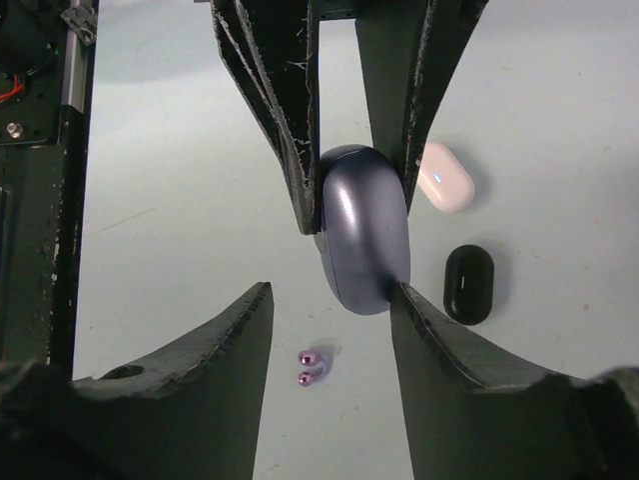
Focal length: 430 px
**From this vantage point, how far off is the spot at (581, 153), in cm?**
Estimated at 37.9 cm.

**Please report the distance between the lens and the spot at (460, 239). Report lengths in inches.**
Estimated at 14.8 in.

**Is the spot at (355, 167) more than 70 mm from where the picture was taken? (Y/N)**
Y

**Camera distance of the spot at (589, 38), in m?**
Roughly 0.398 m.

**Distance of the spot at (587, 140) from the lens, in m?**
The depth is 0.381 m.

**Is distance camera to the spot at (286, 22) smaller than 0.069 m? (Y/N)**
N

